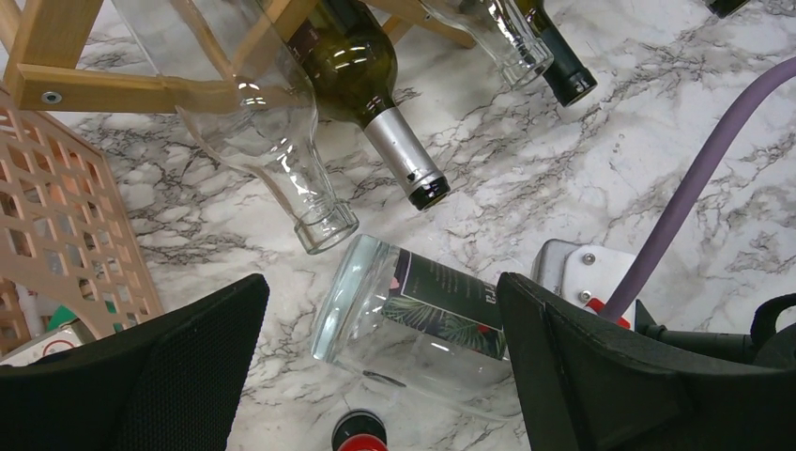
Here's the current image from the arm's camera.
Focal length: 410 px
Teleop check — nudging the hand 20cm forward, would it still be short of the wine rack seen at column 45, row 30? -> no
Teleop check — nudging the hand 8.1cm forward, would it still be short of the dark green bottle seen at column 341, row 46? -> yes
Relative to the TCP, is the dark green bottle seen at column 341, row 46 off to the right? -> no
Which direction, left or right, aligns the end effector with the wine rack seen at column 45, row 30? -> My answer: left.
